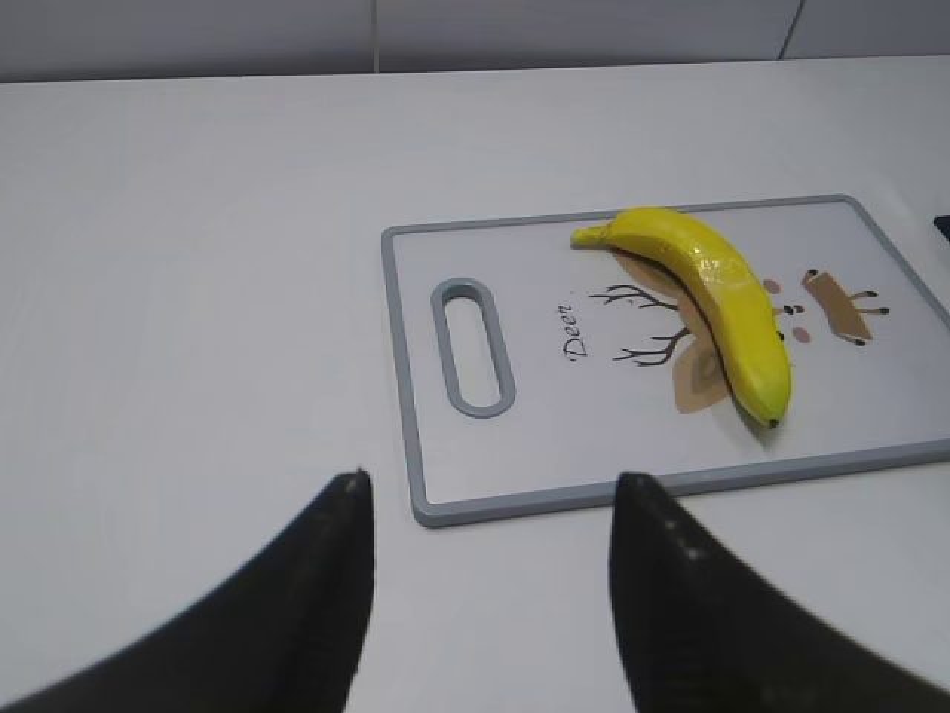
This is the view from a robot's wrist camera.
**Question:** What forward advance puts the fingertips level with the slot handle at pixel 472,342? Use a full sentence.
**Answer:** The along-axis distance from the fingertips to the slot handle at pixel 472,342 works out to 32 centimeters.

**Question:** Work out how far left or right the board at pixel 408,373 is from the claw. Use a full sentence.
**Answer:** With respect to the gripper tips, the lateral displacement of the board at pixel 408,373 is 4 centimeters left.

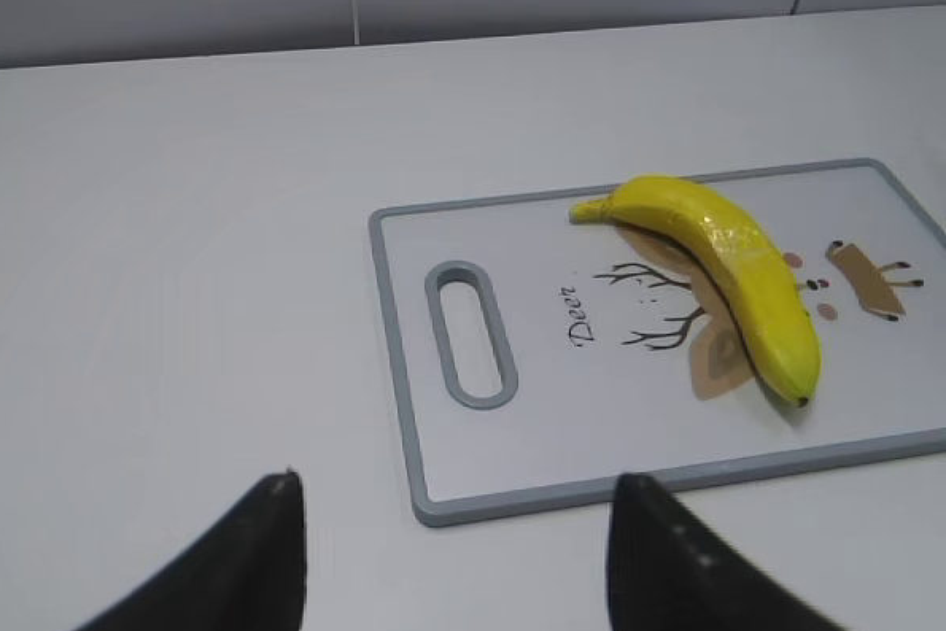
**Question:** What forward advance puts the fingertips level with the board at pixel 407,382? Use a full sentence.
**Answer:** The along-axis distance from the fingertips to the board at pixel 407,382 works out to 28 centimeters.

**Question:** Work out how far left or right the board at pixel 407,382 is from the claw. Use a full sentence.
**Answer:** With respect to the gripper tips, the lateral displacement of the board at pixel 407,382 is 2 centimeters left.

